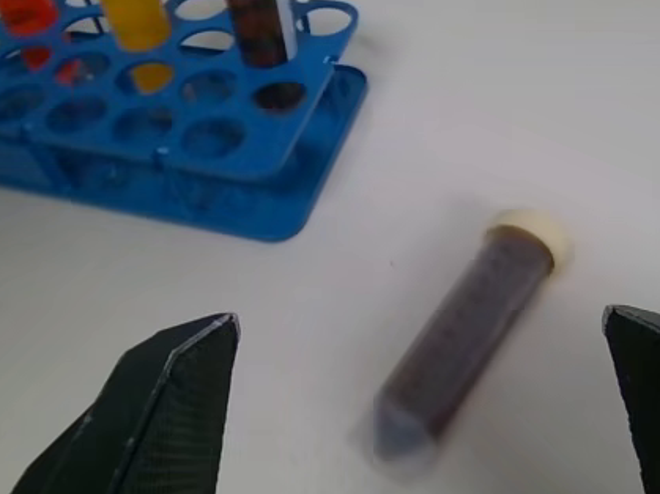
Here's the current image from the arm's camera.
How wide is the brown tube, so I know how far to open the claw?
2.8 centimetres
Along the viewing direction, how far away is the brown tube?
23.0 centimetres
